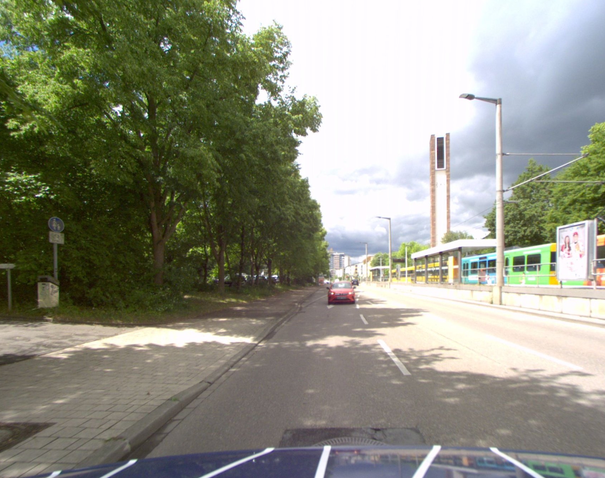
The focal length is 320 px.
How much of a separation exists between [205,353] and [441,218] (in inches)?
3051

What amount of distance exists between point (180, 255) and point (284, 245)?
8268 millimetres

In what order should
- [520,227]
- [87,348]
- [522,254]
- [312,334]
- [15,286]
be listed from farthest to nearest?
[520,227] → [522,254] → [15,286] → [312,334] → [87,348]

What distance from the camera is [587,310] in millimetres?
8930

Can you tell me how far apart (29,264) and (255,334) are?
647 cm

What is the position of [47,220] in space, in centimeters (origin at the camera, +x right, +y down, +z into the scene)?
(-741, -44, 1031)

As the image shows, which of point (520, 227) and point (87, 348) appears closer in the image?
point (87, 348)

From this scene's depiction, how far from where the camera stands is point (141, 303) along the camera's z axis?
11851mm

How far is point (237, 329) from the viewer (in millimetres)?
10229

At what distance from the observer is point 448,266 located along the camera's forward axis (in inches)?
833

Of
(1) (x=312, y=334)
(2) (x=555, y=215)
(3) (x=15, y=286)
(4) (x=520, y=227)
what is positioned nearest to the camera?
(1) (x=312, y=334)

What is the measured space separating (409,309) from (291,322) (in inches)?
242

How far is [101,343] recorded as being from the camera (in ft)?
25.2

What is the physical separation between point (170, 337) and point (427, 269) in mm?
22034

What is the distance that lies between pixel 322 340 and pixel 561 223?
25.1 m

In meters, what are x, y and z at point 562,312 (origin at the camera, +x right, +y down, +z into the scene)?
(8.76, 2.45, 9.99)

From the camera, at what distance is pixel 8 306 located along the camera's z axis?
11.4 metres

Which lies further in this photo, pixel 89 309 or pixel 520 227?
pixel 520 227

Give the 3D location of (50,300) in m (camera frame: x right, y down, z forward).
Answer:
(-6.77, 1.73, 9.21)

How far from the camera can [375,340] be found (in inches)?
326

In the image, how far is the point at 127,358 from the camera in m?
6.59

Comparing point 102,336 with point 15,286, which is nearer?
point 102,336

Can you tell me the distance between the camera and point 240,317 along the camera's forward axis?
43.4 ft
